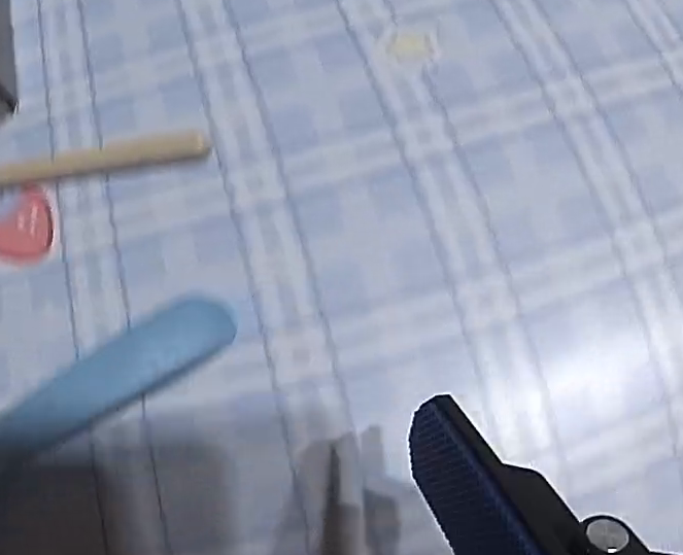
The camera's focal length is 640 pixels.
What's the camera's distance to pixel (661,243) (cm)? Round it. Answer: Roughly 17 centimetres.
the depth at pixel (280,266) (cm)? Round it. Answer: The camera is 17 centimetres from pixel (280,266).
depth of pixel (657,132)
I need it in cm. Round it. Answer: 18 centimetres, roughly.
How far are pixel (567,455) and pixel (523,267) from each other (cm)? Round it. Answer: Roughly 5 centimetres.
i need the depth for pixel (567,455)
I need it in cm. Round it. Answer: Depth: 16 centimetres.
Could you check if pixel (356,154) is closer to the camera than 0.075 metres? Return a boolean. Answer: False
